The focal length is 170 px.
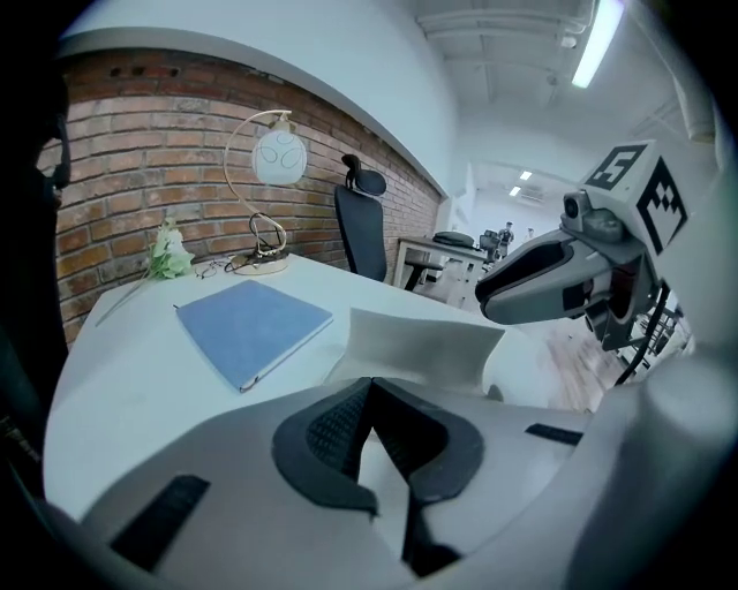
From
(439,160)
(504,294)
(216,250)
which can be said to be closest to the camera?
(504,294)

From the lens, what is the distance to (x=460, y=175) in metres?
2.204

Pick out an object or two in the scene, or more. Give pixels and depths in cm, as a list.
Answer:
- case (429, 345): 16.5 cm

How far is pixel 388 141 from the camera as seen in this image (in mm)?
896

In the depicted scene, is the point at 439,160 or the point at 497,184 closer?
the point at 439,160

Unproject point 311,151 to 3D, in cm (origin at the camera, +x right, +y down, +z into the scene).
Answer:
(-26.6, -63.9, 61.7)

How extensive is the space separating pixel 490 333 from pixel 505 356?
0.351 feet

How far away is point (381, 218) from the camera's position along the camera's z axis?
0.974 meters

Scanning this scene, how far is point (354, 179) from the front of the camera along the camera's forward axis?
2.166 ft

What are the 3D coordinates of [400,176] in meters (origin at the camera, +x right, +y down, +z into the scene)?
(0.244, -1.008, 1.297)

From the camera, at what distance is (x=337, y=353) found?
7.28 inches

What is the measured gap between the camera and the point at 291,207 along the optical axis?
0.654 metres

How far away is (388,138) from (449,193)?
75.25 inches

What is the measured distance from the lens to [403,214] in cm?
155.2

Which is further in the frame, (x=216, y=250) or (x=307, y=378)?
(x=216, y=250)

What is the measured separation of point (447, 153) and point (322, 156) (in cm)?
203.0

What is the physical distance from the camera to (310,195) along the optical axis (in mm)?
709

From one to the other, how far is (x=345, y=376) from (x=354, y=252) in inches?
24.36
